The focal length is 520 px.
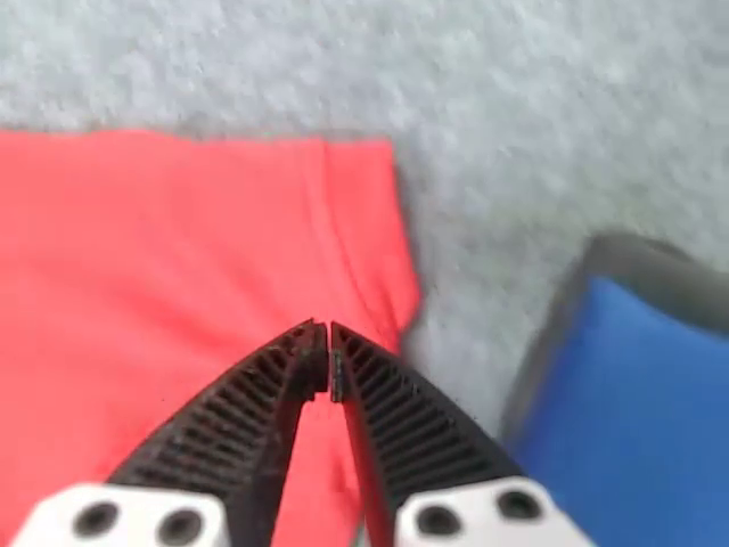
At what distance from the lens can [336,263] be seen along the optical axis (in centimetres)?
17.6

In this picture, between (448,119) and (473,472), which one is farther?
(448,119)

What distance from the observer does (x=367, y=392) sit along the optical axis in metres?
0.11

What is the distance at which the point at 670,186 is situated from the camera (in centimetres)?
17.9

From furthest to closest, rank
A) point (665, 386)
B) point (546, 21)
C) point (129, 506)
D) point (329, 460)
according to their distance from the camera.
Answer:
point (329, 460) → point (546, 21) → point (665, 386) → point (129, 506)

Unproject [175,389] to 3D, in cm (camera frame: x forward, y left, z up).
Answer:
(18.5, 6.5, -4.3)

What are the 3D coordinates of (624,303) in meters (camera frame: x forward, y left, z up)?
(0.134, -0.069, -0.009)

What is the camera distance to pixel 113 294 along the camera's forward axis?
0.18 m

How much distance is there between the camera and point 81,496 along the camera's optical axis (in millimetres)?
74

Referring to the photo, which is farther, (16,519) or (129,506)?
(16,519)

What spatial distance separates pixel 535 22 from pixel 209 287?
140 mm

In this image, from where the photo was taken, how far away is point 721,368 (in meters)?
0.13

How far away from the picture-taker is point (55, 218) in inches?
6.86

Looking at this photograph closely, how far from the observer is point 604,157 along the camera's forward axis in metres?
0.18

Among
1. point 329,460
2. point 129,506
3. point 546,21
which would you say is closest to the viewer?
point 129,506

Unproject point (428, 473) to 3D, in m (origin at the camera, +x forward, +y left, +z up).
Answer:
(0.086, -0.012, -0.034)

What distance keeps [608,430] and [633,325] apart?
28mm

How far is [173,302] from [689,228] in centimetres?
18.2

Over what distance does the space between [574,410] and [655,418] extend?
2.0 centimetres

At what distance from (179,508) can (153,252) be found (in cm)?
12.0

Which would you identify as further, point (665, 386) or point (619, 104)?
point (619, 104)

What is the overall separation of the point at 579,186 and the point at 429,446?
123 millimetres

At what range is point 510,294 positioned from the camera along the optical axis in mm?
184
